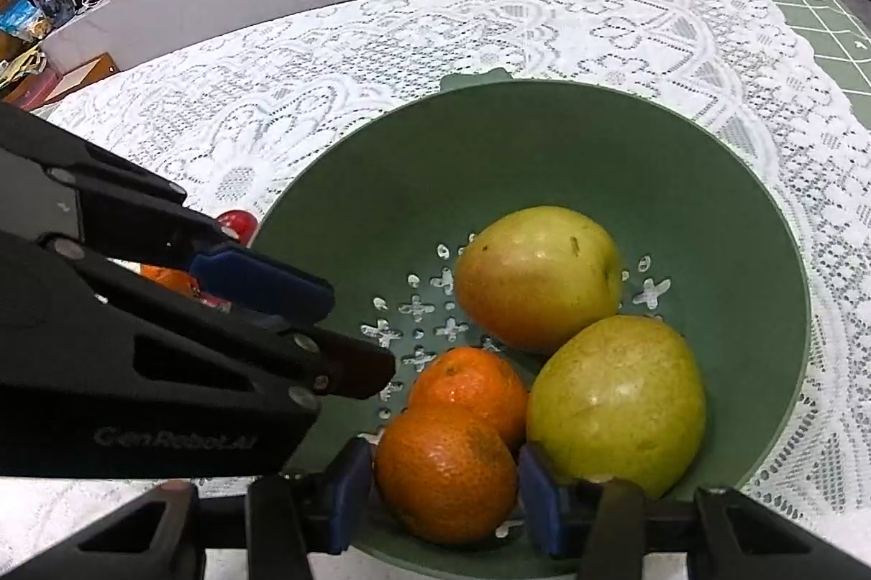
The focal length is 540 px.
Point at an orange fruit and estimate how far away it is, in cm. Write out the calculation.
Location: (444, 468)
Endpoints: (397, 417), (494, 529)
Size in pixels = √((494 - 397)² + (529 - 417)²) = 148 px
Real size ≈ 4.0 cm
Distance from the camera = focal length × real size / size in pixels = 540 × 4.0 / 148 = 14.6 cm
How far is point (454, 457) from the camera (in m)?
0.136
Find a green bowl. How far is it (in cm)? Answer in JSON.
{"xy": [380, 215], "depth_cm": 24.1}
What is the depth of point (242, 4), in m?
1.410
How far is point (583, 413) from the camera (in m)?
0.161
